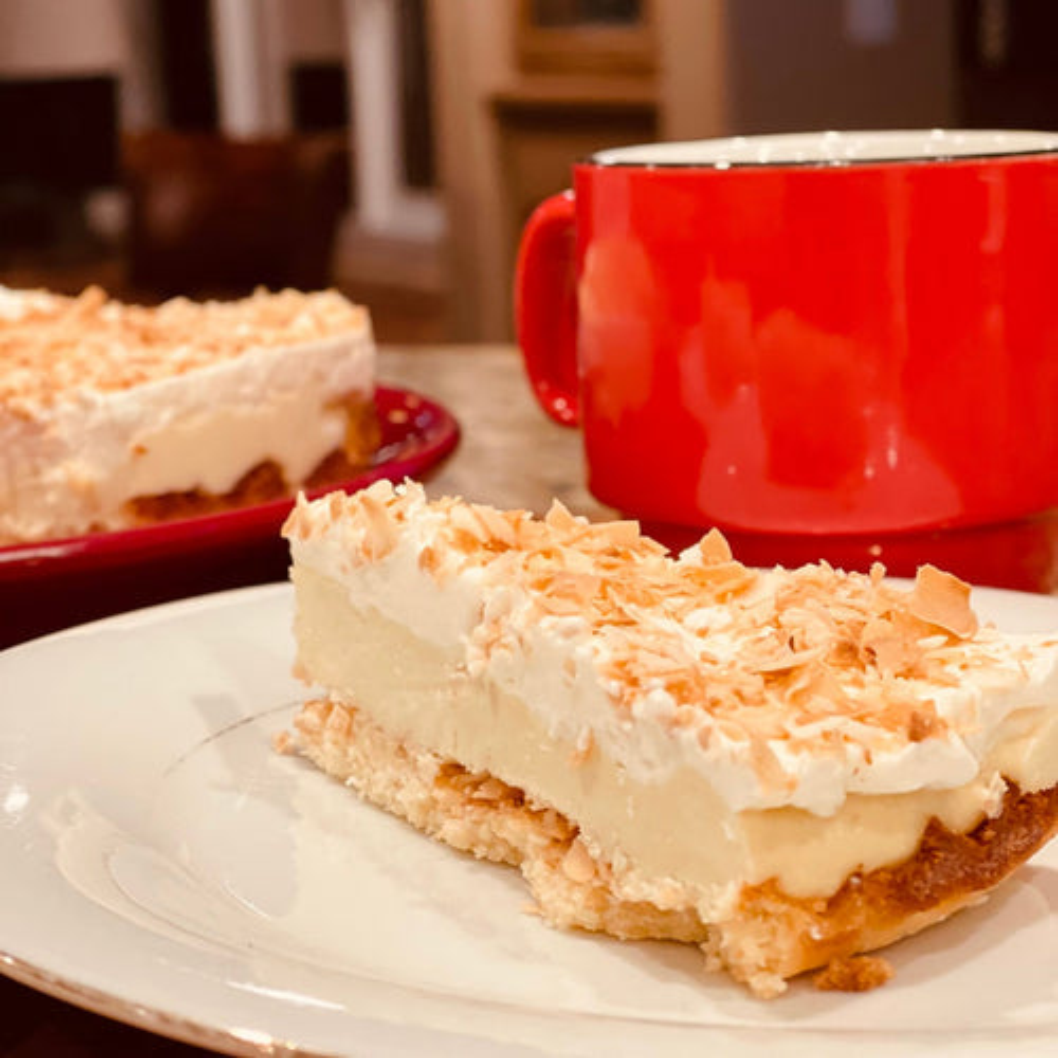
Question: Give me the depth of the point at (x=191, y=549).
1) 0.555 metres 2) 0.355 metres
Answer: 1) 0.555 metres

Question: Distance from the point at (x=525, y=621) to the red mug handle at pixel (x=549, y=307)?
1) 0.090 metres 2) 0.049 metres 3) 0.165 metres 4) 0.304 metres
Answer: 3) 0.165 metres

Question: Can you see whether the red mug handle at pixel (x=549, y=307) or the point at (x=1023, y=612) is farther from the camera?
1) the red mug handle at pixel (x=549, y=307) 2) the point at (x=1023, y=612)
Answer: 1) the red mug handle at pixel (x=549, y=307)

